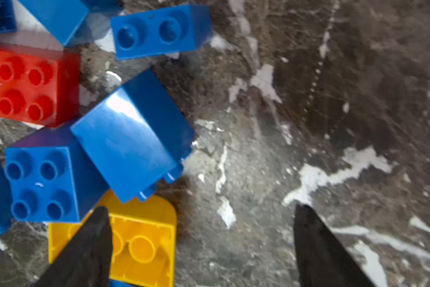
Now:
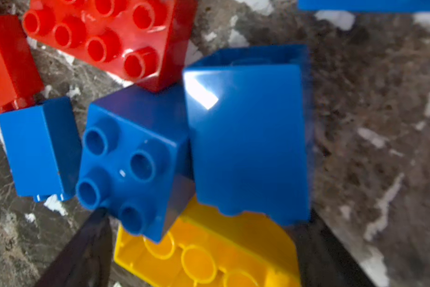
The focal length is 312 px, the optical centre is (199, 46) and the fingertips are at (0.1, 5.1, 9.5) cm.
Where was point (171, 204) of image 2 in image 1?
[79, 192]
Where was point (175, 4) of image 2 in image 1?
[59, 63]
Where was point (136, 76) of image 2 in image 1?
[37, 118]
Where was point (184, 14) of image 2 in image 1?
[71, 66]
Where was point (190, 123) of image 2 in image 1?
[78, 134]
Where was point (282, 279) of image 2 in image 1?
[169, 231]
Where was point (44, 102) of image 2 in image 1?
out of view
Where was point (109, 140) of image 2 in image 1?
[24, 166]
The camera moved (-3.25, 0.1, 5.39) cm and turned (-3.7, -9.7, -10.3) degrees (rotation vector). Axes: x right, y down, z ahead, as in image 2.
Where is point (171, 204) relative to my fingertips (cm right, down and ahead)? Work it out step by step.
Match in image 1: (79, 192)
Lens distortion: small
Without the rotation = (79, 192) rotated by (3.7, 9.7, 10.3) degrees = (118, 144)
Shift in y = 144 - 204 = -60 px
Pixels from centre = 144 - 46 = 98 px
Depth = (focal length · move down - pixels from centre · move ahead) / shift = (312 · 0.1 - 98 · 5.39) / (-60) = (31.2 - 528.22) / (-60) = -497.02 / (-60) = 8.3 cm
Right of the camera ≈ -0.7 cm
Down from the camera ≈ 3.9 cm
From the fingertips = (right, down, depth) - fingertips = (-0.7, 3.9, 8.3) - (0.1, 5.1, 9.5) = (-0.8, -1.2, -1.2) cm
Between the fingers? maybe
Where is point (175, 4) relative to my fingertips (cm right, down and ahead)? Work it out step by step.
Match in image 1: (59, 63)
Lens distortion: small
Without the rotation = (59, 63) rotated by (3.7, 9.7, 10.3) degrees = (119, 23)
Shift in x = 119 - 175 = -56 px
Pixels from centre = 119 - 199 = -80 px
Depth = (focal length · move right - pixels from centre · move ahead) / shift = (312 · (-3.25) - (-80) · 5.39) / (-56) = (-1014 - (-431.2)) / (-56) = -582.8 / (-56) = 10.4 cm
Right of the camera = (x - centre x) · depth / focal length = (175 - 199) · 10.4 / 312 = -0.8 cm
Down from the camera = (y - centre y) · depth / focal length = (4 - 46) · 10.4 / 312 = -1.4 cm
From the fingertips = (right, down, depth) - fingertips = (-0.8, -1.4, 10.4) - (0.1, 5.1, 9.5) = (-0.9, -6.5, 0.9) cm
Between the fingers? no
